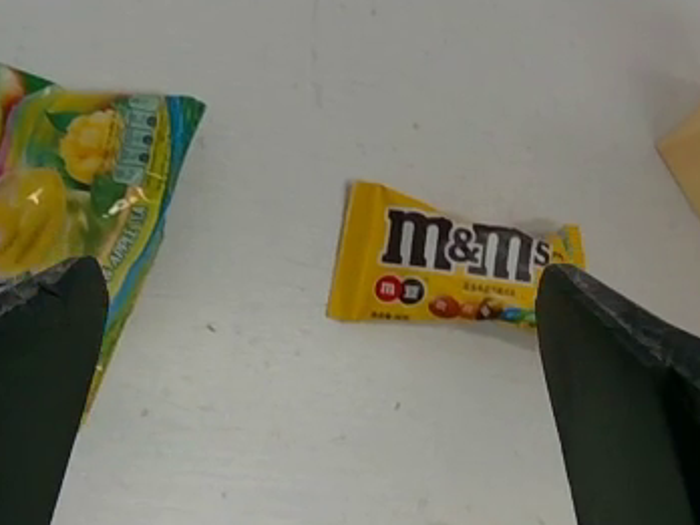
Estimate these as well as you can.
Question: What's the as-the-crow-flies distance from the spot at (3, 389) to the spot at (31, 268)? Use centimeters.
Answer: About 17.3cm

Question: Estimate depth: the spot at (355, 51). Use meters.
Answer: About 0.390m

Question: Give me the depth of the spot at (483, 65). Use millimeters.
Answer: About 424mm

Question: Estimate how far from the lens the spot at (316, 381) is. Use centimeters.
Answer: About 35.5cm

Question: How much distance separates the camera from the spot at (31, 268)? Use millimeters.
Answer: About 271mm

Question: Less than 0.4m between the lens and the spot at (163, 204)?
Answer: Yes

